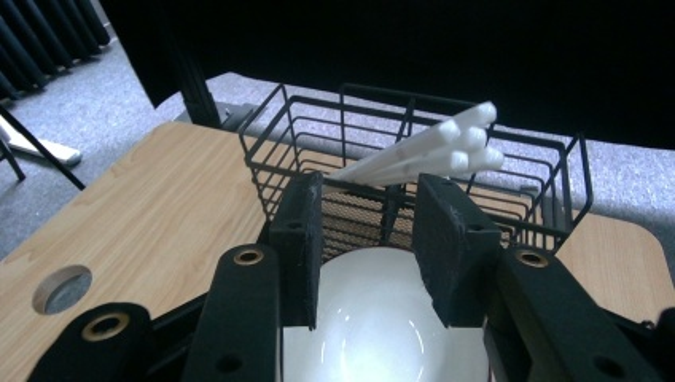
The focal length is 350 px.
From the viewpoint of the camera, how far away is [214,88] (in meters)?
1.688

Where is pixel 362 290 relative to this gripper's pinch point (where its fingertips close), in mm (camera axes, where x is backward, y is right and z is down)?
(-106, 6, 55)

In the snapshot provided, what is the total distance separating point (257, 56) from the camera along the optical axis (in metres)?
1.366

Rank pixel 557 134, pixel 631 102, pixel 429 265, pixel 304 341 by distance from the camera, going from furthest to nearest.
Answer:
1. pixel 557 134
2. pixel 631 102
3. pixel 304 341
4. pixel 429 265

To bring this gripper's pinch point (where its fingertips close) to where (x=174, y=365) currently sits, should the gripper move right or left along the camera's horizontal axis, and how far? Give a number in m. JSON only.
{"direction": "left", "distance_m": 0.038}

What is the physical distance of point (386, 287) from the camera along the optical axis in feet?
0.714

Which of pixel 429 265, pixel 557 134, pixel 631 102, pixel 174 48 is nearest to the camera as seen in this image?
pixel 429 265

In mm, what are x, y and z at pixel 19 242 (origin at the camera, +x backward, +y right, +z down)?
(-1120, -1037, 166)

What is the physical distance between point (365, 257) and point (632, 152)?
1.563m

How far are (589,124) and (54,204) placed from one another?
72.27 inches

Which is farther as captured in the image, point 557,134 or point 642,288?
point 557,134

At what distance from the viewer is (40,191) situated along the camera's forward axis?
1.273 meters

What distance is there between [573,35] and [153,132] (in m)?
1.056

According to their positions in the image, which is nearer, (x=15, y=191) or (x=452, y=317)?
(x=452, y=317)

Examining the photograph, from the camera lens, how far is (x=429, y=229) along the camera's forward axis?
93 millimetres

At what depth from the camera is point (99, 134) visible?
1.499 m

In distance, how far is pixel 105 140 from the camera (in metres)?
1.469

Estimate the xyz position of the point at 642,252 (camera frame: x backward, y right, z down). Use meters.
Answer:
(-0.322, 0.286, 0.057)

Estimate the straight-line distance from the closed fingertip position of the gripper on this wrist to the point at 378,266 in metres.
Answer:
0.109

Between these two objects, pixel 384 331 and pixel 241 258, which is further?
pixel 384 331

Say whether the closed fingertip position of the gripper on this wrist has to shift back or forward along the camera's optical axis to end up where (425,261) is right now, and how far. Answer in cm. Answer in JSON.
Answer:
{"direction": "back", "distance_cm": 1.8}

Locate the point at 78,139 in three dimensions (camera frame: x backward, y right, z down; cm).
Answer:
(-148.3, -111.9, -22.7)

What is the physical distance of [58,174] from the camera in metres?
1.330

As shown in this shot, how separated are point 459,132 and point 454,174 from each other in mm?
16

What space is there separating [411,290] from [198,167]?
31.2 cm

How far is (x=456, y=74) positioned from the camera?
110.9 cm

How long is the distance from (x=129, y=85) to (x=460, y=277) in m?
2.098
